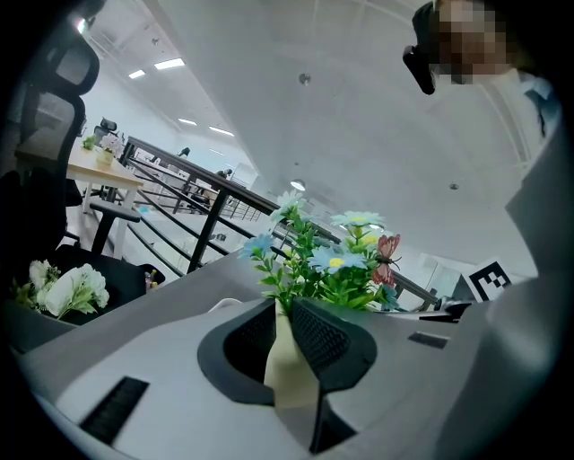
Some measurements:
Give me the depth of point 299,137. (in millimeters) around 3431 mm
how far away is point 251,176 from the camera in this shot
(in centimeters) around 501.1 cm
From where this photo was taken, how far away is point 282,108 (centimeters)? around 254.2 cm
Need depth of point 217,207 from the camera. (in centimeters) around 78.1 cm
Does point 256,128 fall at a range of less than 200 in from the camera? yes
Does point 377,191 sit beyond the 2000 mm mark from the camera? yes
